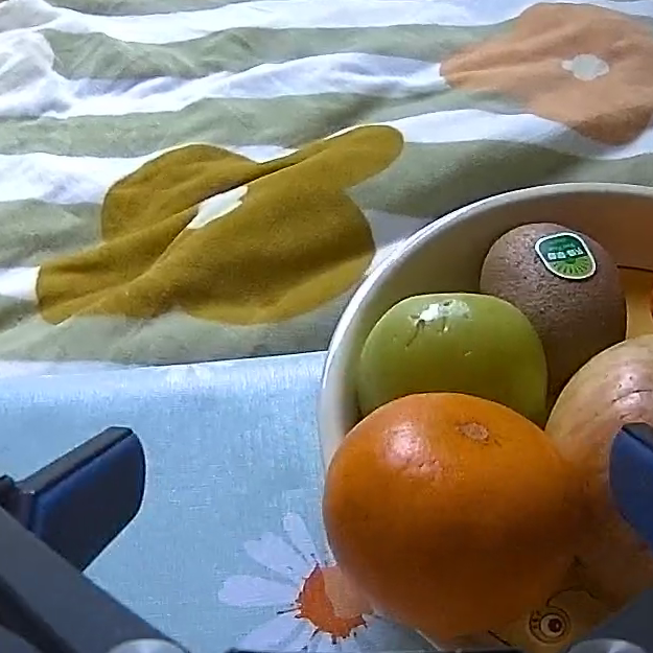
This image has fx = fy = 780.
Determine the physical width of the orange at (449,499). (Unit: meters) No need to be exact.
0.05 m

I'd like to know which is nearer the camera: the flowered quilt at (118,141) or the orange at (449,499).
The orange

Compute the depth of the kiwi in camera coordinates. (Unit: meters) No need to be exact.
0.24 m

